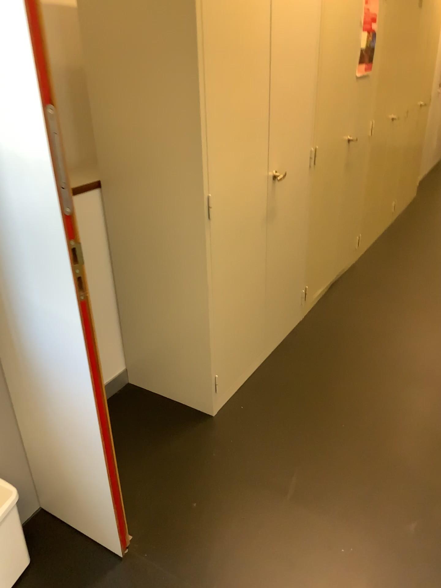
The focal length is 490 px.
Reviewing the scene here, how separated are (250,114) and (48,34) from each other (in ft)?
2.89

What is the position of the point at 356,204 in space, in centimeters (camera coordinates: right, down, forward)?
(96, -58, 343)

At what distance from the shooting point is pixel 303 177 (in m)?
2.49

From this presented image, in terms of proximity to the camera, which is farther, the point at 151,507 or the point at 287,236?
the point at 287,236

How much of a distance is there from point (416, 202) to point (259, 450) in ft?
12.1

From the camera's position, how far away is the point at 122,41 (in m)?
1.65

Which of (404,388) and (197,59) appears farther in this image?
(404,388)

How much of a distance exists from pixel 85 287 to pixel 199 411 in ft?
3.74

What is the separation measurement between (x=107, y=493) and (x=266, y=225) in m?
1.30

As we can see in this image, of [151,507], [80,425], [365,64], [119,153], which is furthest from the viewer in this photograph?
[365,64]

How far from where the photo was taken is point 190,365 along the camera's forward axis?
6.95ft

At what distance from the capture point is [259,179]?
6.85ft

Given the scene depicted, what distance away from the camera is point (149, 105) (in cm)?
171

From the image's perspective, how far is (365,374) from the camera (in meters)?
2.40

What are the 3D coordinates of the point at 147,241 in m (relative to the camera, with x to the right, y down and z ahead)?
(-0.29, -0.19, 1.98)

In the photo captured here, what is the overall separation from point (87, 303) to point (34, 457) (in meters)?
0.72

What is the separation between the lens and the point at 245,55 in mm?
1783

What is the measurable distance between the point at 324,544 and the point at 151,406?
0.97 metres

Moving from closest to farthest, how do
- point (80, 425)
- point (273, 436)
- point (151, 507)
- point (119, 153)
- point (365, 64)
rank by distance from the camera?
point (80, 425) → point (151, 507) → point (119, 153) → point (273, 436) → point (365, 64)

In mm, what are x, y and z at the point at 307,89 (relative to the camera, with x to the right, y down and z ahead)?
(418, -938, 2320)

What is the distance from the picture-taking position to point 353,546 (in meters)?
1.58

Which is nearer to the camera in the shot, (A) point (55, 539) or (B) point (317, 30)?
(A) point (55, 539)

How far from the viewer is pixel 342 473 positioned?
1854 mm
